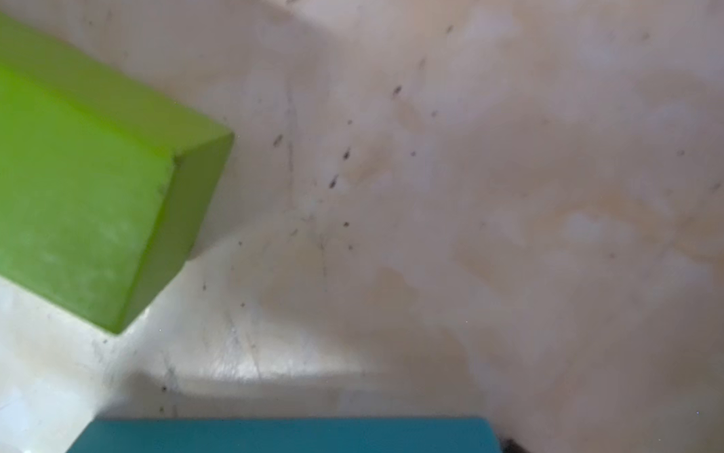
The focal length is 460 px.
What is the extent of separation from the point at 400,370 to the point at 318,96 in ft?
0.177

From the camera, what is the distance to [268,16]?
0.079 metres

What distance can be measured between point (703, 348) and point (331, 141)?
7.7 centimetres

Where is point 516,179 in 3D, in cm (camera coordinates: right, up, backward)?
(2.6, 0.8, -8.8)

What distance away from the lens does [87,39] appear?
3.11 inches

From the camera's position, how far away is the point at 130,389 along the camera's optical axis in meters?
0.097

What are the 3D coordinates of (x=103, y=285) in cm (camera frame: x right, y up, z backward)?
(-3.7, -0.8, -5.9)

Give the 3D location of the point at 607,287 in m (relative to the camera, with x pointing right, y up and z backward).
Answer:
(0.043, -0.010, -0.093)

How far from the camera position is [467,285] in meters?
0.092

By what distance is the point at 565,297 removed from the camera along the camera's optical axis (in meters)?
0.093

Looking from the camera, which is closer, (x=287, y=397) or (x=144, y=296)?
(x=144, y=296)

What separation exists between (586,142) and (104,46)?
89 mm

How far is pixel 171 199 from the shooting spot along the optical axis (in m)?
0.059

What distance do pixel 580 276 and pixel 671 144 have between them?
2.5 centimetres

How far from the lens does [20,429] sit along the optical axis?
100mm

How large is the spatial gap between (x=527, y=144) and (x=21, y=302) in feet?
0.360

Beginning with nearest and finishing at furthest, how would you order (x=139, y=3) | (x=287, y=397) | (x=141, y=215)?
1. (x=141, y=215)
2. (x=139, y=3)
3. (x=287, y=397)

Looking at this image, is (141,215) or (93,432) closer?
(141,215)

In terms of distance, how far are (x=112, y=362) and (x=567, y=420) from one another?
97 mm

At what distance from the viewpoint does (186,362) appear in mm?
96

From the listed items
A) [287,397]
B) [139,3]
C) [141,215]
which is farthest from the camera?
[287,397]

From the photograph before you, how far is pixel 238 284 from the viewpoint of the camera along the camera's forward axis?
92 millimetres

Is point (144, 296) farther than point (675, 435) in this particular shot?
No
